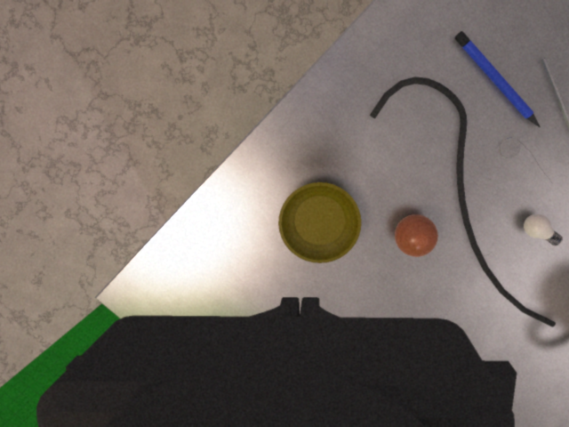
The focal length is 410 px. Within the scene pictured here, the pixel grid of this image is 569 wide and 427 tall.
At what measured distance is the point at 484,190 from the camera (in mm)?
384

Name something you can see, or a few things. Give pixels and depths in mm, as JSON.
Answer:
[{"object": "bulb", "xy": [541, 229], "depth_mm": 364}, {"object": "bowl", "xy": [319, 222], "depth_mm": 401}, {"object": "pen", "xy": [495, 76], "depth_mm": 354}, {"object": "ball", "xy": [416, 235], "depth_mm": 360}]

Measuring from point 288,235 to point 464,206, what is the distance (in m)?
0.172

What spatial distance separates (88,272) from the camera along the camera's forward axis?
1.163 metres

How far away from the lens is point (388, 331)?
0.087m

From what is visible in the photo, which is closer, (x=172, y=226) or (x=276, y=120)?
(x=276, y=120)

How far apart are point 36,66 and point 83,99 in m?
0.130

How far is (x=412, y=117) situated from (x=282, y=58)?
69.6 cm

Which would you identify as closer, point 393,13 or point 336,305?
point 393,13

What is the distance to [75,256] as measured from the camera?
115.6 centimetres

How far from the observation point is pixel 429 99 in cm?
37.1

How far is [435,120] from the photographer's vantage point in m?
0.374

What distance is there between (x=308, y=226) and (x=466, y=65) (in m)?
0.207

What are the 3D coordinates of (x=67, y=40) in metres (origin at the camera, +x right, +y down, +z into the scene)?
(-0.521, -0.417, 1.035)

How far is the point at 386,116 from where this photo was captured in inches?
14.87

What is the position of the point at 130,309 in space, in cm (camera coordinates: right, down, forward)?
(-15.9, 10.0, 44.2)

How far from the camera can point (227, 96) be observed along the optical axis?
1029 mm
